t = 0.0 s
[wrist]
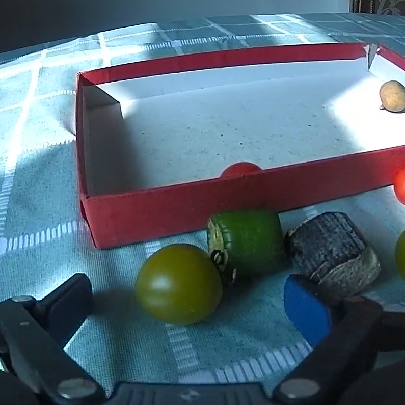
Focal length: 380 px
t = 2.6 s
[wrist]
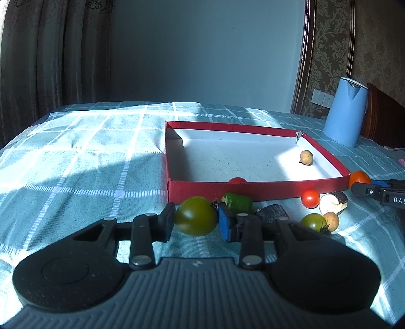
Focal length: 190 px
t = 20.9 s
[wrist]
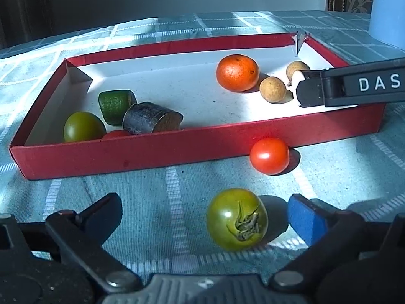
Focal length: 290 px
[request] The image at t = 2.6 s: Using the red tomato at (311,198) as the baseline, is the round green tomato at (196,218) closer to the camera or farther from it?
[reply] Closer
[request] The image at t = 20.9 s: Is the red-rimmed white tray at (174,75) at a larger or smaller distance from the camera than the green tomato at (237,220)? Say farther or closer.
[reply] Farther
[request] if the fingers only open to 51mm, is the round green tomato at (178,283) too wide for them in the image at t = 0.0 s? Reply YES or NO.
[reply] NO
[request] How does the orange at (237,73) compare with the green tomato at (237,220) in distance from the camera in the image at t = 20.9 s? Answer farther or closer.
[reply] Farther
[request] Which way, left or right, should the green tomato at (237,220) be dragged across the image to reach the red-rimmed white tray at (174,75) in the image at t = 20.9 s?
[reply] Left
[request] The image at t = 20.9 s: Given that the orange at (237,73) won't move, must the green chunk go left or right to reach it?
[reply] Right
